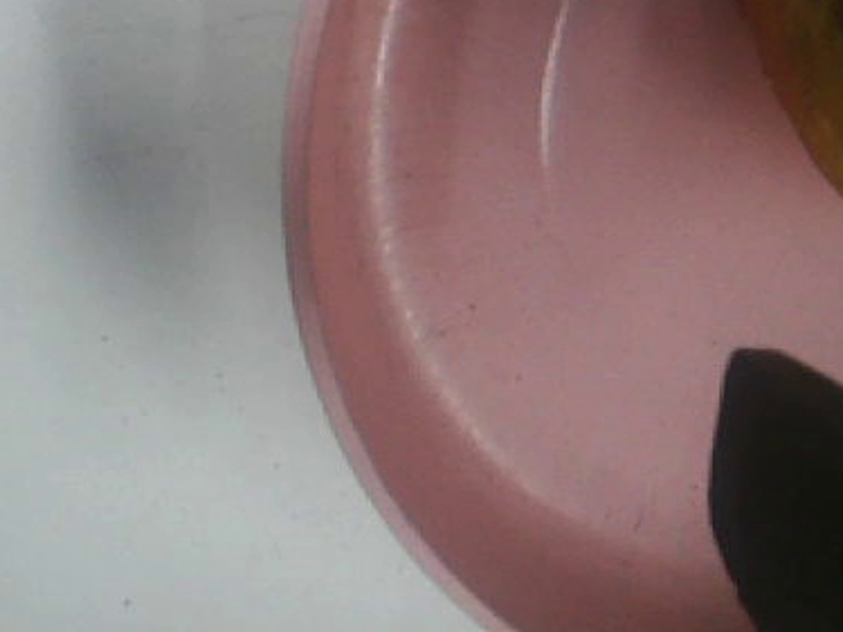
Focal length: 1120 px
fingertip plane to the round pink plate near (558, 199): 6.9 cm
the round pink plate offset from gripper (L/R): Right: 4.7 cm
